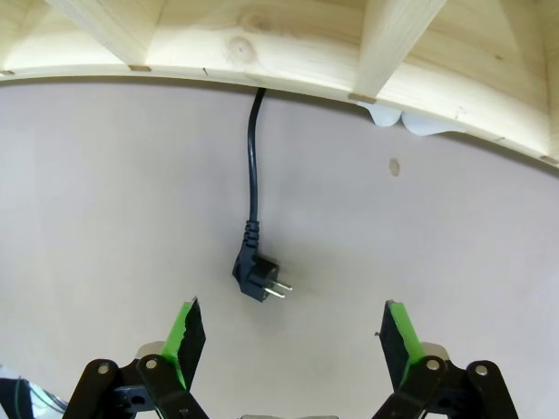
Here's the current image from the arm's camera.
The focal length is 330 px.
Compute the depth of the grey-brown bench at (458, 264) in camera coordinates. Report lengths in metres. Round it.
0.29 m
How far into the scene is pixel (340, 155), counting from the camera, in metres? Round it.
0.30 m
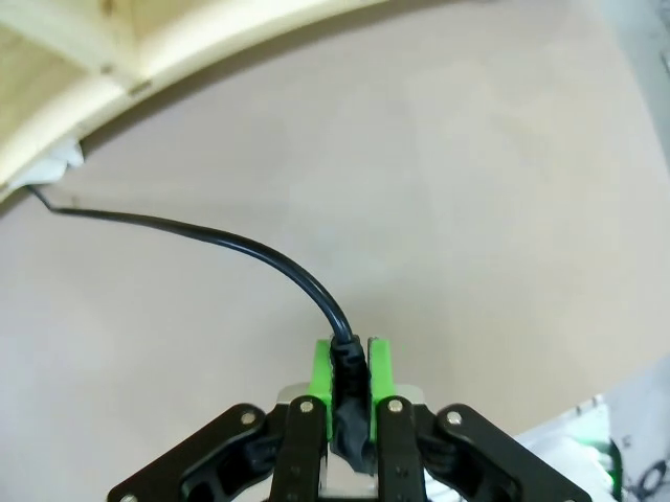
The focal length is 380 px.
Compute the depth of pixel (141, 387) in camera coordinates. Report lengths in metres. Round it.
0.33 m
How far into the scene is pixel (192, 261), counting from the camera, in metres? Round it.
0.32 m
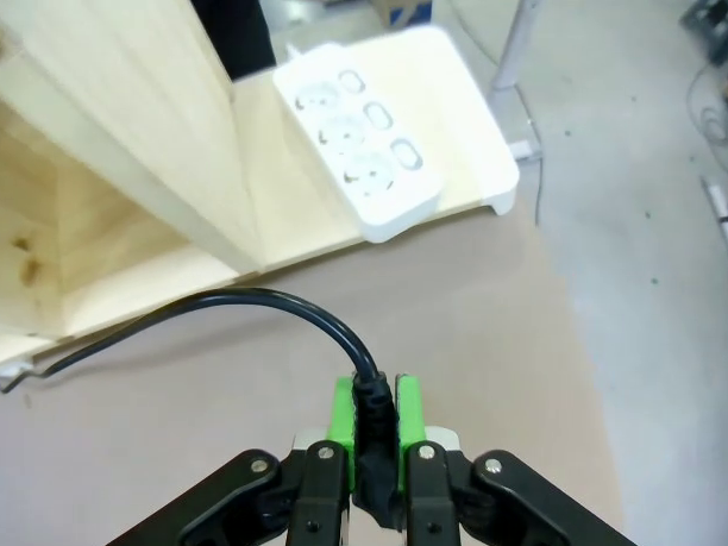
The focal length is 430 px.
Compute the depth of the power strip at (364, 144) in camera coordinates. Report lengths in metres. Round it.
0.32 m
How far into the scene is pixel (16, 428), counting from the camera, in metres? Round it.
0.37 m
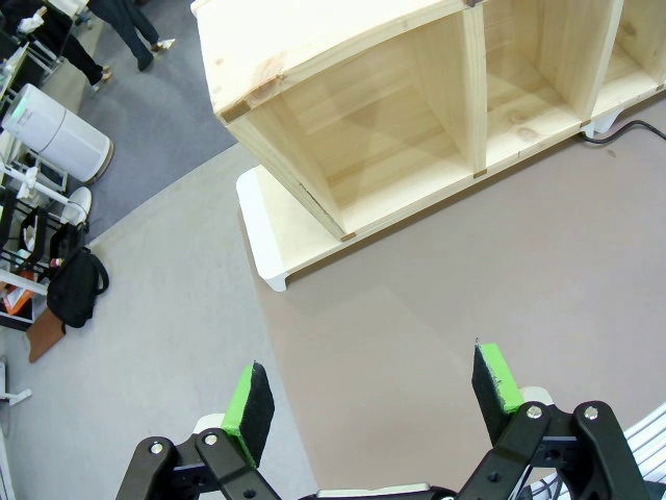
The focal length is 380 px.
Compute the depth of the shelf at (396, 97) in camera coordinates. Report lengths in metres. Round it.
0.52 m
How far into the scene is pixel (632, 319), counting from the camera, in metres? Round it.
0.39 m
